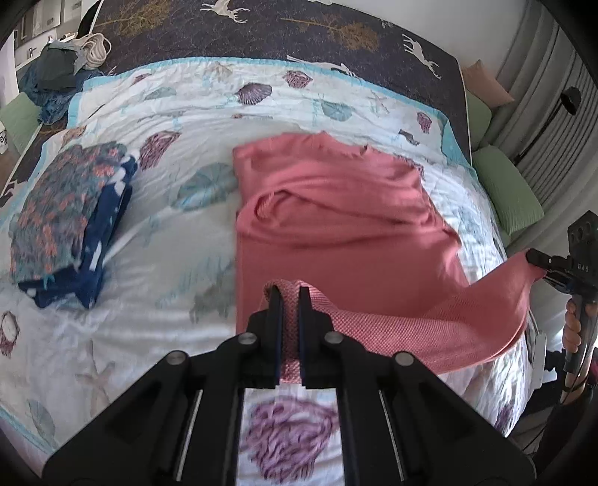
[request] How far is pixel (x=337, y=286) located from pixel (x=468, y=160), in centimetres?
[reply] 108.9
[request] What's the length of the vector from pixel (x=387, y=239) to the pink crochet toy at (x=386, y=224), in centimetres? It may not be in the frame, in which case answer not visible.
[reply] not visible
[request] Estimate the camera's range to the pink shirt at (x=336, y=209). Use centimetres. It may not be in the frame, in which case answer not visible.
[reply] 29.9
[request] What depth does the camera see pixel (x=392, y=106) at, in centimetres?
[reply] 70.5
